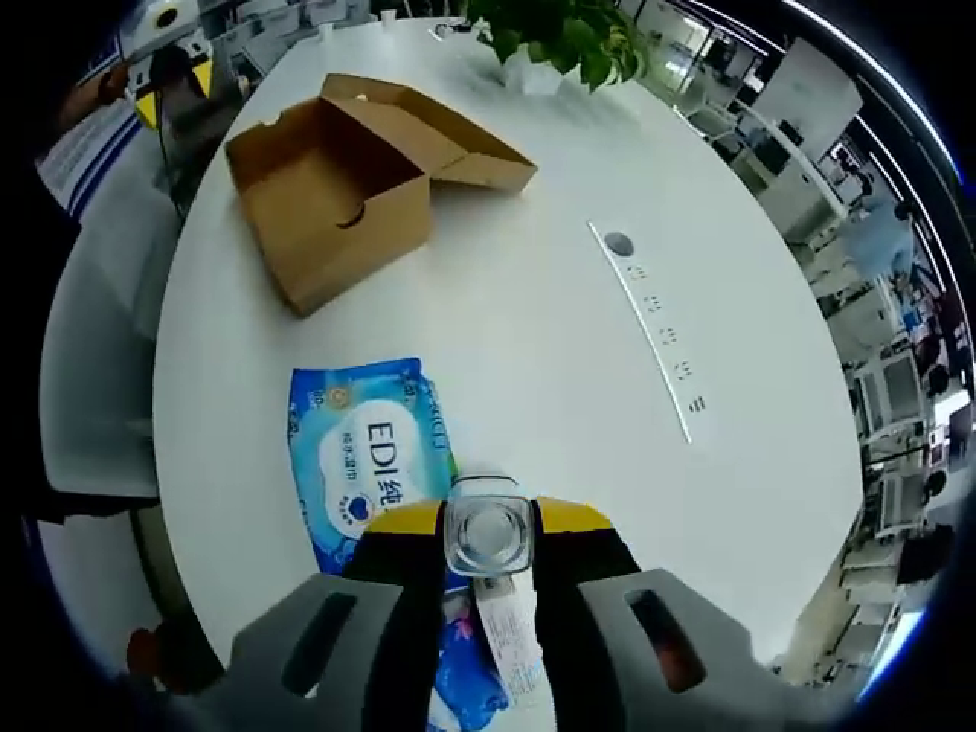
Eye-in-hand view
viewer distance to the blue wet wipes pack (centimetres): 20.6
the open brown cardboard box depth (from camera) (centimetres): 32.9
